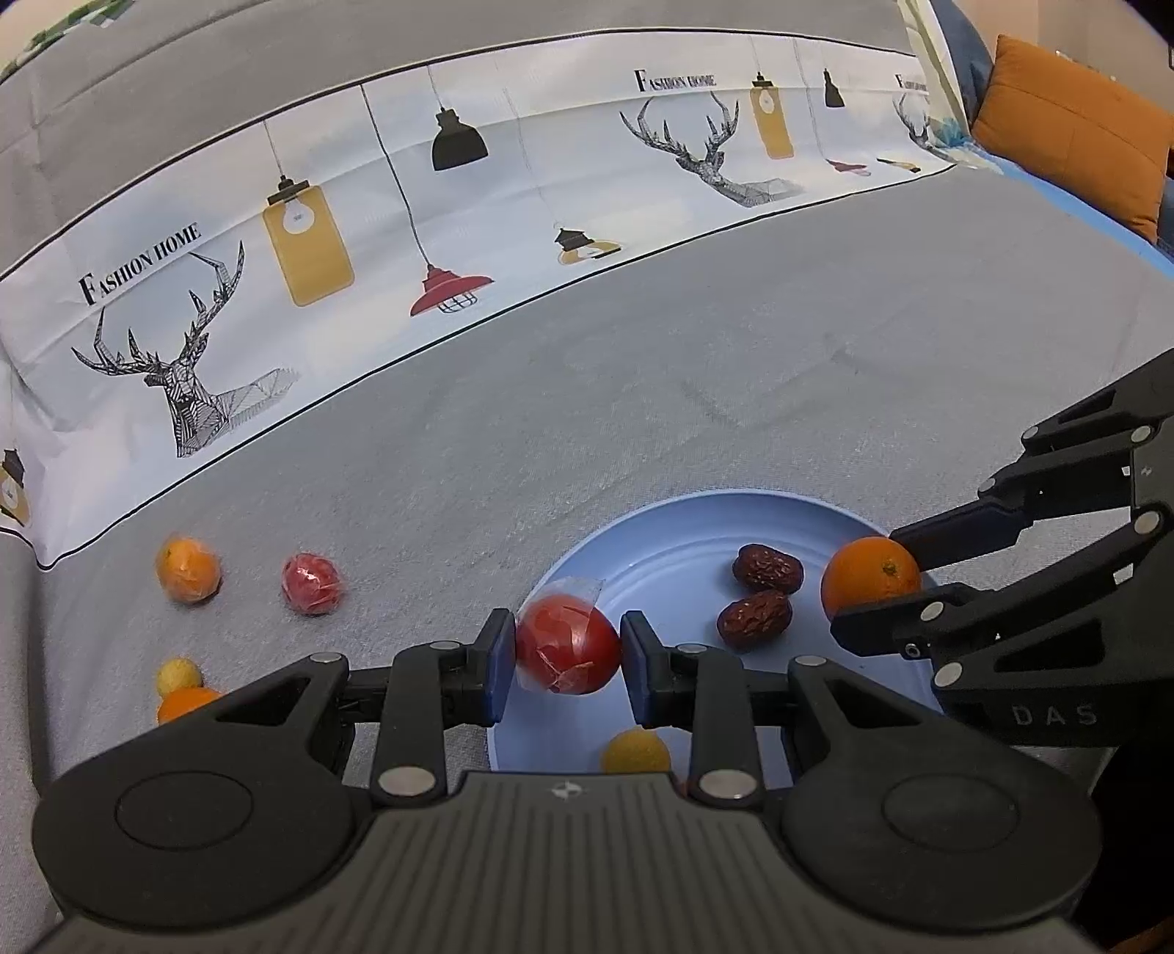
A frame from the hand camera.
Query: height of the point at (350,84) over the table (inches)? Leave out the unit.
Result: 8.0
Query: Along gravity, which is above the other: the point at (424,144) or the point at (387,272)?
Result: point at (424,144)
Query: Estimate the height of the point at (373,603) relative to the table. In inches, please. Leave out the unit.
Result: 0.0
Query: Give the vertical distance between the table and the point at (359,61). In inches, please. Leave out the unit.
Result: 8.8
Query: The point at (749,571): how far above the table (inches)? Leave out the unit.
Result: 0.8
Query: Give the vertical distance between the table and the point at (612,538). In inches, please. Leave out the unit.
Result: 1.0
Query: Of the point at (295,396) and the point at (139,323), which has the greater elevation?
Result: point at (139,323)
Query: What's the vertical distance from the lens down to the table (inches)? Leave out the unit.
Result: 8.8
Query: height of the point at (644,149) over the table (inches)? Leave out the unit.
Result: 2.2
